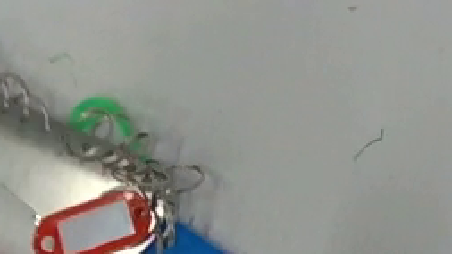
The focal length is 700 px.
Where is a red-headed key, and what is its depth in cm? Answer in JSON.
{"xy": [100, 228], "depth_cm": 27.4}
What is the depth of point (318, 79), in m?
0.28
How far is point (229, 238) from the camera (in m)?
0.28
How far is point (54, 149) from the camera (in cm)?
28.5
